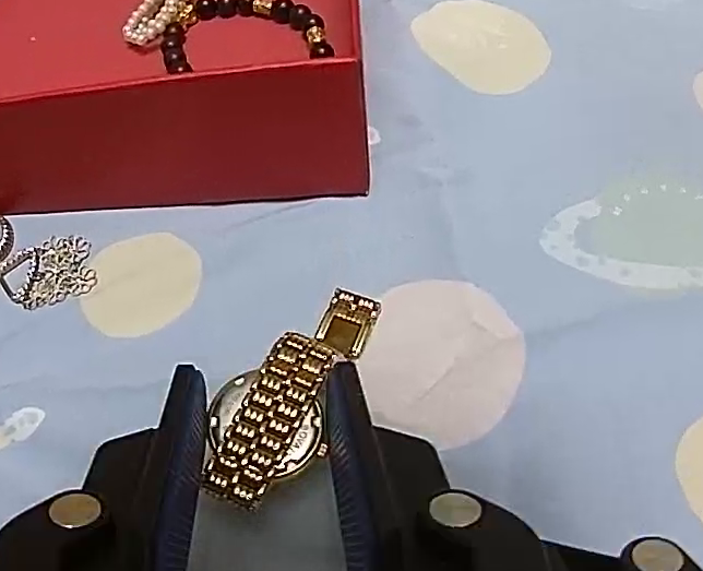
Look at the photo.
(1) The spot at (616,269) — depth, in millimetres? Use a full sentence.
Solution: The distance between the lens and the spot at (616,269) is 167 mm.
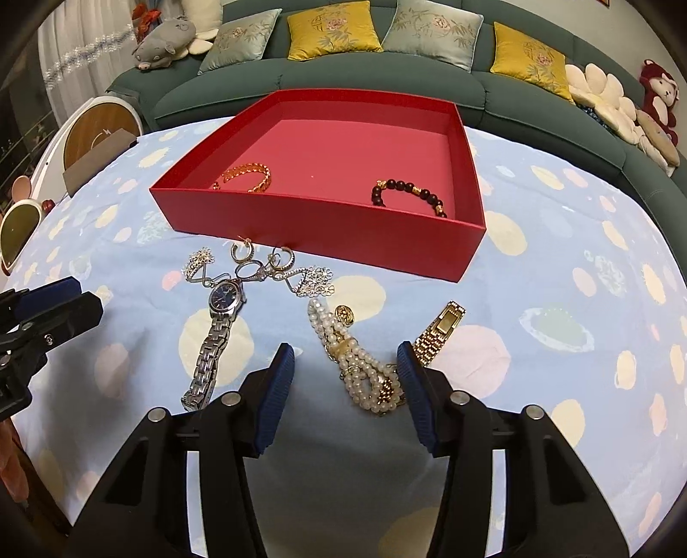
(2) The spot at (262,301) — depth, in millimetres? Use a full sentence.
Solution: The distance between the lens and the spot at (262,301) is 156 mm.
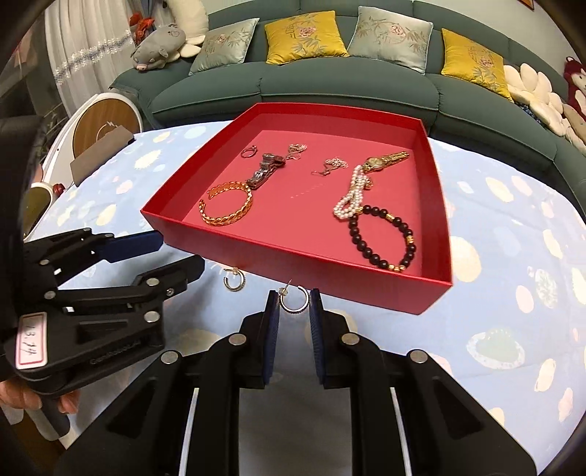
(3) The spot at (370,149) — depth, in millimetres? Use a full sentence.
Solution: The distance between the lens and the spot at (370,149) is 268 mm.
